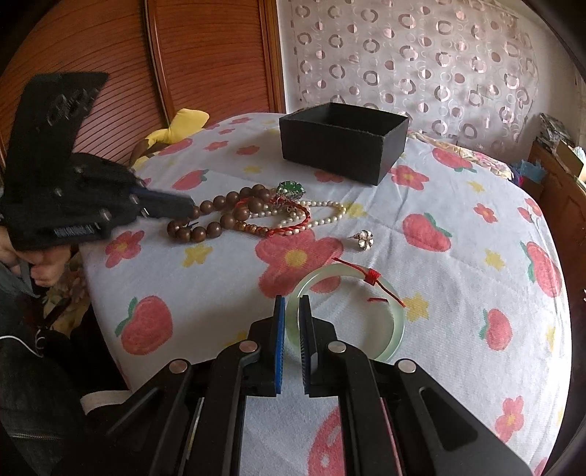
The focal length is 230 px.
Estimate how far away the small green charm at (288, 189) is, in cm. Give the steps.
Real size ≈ 2.7 cm
Edges: (277, 187), (304, 193)
Apparent size = sqrt((304 - 277)^2 + (193 - 187)^2) = 28 px
Depth = focal length * real size / apparent size = 230 * 2.7 / 28 = 22.2 cm
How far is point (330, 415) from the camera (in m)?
0.091
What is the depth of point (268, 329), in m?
0.092
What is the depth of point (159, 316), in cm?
13.5
